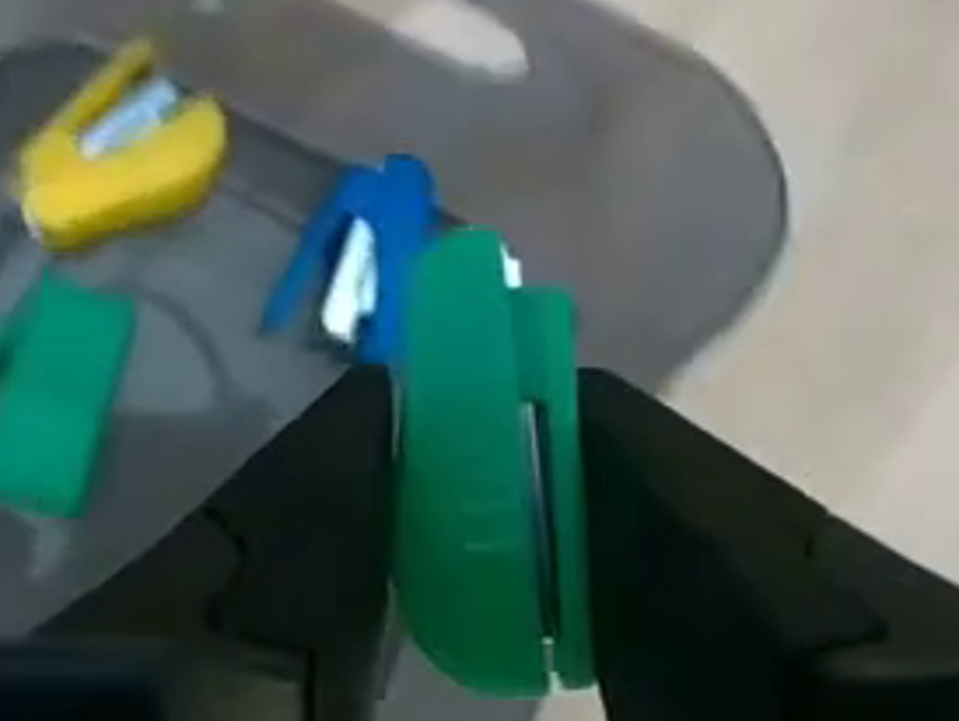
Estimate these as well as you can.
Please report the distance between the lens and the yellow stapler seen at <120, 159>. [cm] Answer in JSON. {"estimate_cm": 20}
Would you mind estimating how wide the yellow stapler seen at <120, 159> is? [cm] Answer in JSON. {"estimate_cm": 4}
